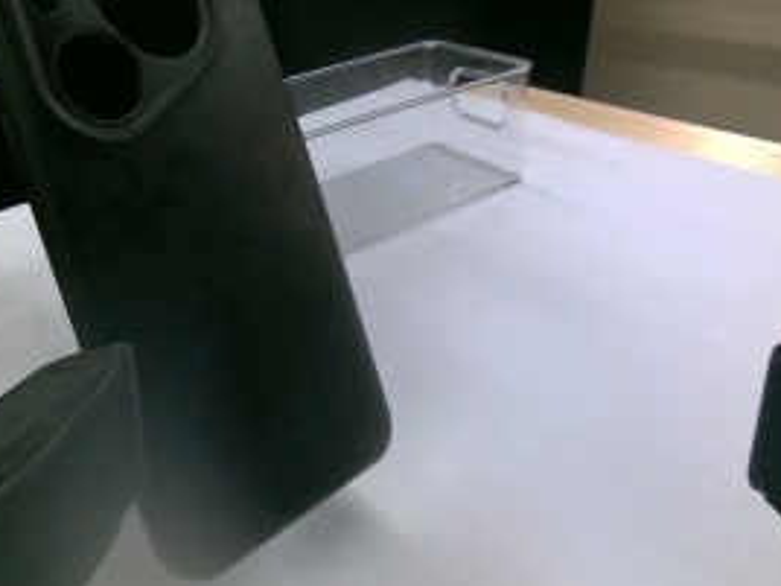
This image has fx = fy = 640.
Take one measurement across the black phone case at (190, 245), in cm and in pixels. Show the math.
True size ≈ 6.6 cm
Edge pixels: (60, 288), (320, 203)
Apparent size = √((320 − 60)² + (288 − 203)²) = 274 px
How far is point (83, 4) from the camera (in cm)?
12.5
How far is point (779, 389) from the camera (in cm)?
8.7
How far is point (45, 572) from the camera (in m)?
0.07
